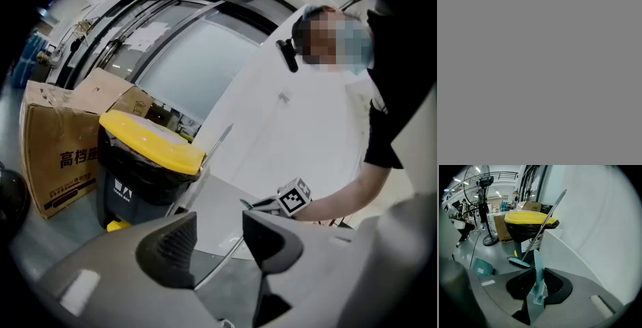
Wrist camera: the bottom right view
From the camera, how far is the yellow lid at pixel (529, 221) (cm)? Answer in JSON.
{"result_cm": 24.4}

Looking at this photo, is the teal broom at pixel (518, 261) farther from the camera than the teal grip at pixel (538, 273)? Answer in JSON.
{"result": true}

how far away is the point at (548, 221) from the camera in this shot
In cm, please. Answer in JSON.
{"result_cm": 31.4}

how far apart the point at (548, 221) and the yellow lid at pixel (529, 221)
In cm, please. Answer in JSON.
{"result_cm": 14.1}

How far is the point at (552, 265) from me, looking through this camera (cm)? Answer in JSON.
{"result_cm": 27.3}

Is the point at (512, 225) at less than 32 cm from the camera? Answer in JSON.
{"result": true}

